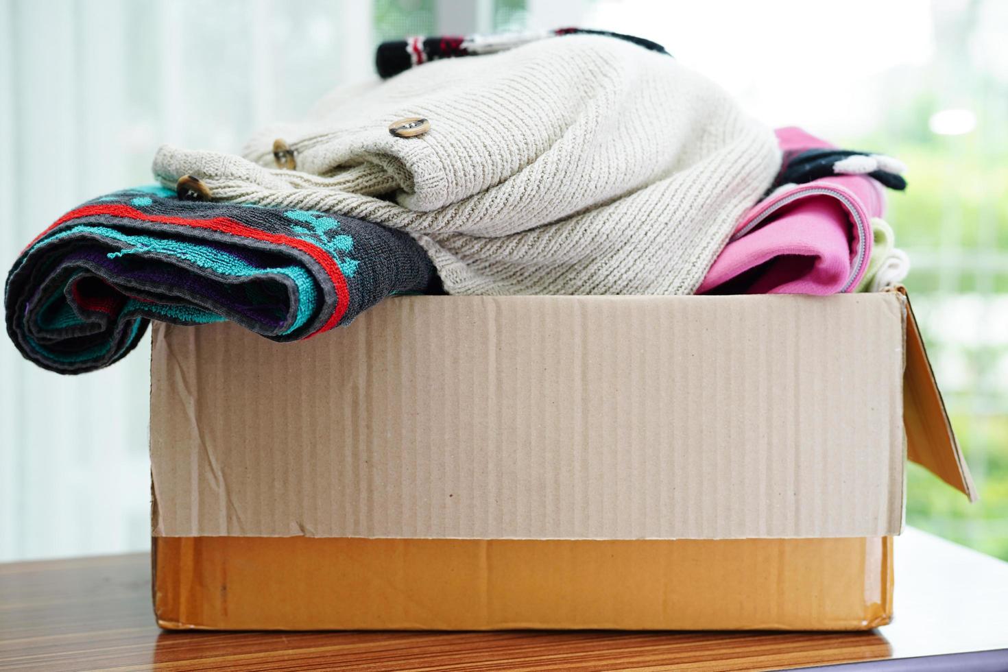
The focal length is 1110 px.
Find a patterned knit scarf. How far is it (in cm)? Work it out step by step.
Pixel: (476, 46)
Endpoints: (375, 57), (660, 44)
Apparent size = √((660 − 375)² + (57 − 44)²) = 285 px
True size ≈ 19.7 cm
Depth = focal length × true size ÷ apparent size = 1110 × 19.7 ÷ 285 = 76.7 cm
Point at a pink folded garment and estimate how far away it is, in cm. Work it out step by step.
Pixel: (801, 235)
Endpoints: (699, 293), (876, 182)
Apparent size = √((876 − 699)² + (293 − 182)²) = 209 px
True size ≈ 11.7 cm
Depth = focal length × true size ÷ apparent size = 1110 × 11.7 ÷ 209 = 62.1 cm
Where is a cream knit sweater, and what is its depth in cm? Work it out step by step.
Pixel: (522, 166)
Endpoints: (154, 161), (774, 171)
Apparent size = √((774 − 154)² + (171 − 161)²) = 620 px
True size ≈ 35.1 cm
Depth = focal length × true size ÷ apparent size = 1110 × 35.1 ÷ 620 = 62.8 cm
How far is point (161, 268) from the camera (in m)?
0.519
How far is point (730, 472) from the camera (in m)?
0.598
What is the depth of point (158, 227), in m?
0.525
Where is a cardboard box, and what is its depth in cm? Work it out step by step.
Pixel: (544, 461)
Endpoints: (158, 485), (956, 444)
Apparent size = √((956 − 158)² + (485 − 444)²) = 799 px
True size ≈ 43.2 cm
Depth = focal length × true size ÷ apparent size = 1110 × 43.2 ÷ 799 = 60.0 cm
